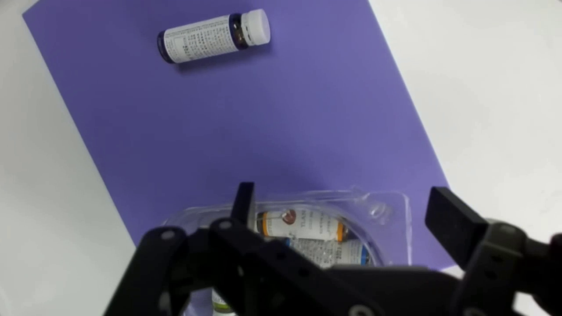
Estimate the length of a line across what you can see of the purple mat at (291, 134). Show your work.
Real size ≈ 28.8 cm
Edge pixels: (81, 134), (425, 134)
Size in the image = 425 − 81 = 344 px
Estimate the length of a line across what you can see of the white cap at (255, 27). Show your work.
Real size ≈ 1.8 cm
Edge pixels: (242, 30), (268, 25)
Size in the image = √((268 − 242)² + (30 − 25)²) = 26 px
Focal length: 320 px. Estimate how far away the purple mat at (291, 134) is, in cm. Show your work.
Depth = focal length × real size ÷ size in the image = 320 × 28.8 ÷ 344 = 26.8 cm
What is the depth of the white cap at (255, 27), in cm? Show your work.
Depth = focal length × real size ÷ size in the image = 320 × 1.8 ÷ 26 = 22.2 cm
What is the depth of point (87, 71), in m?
0.278
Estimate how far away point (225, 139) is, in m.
0.257
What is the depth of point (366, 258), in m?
0.222
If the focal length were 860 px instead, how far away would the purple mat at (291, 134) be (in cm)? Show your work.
Depth = focal length × real size ÷ size in the image = 860 × 28.8 ÷ 344 = 72.0 cm
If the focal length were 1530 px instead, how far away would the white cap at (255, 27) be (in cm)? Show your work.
Depth = focal length × real size ÷ size in the image = 1530 × 1.8 ÷ 26 = 105.9 cm
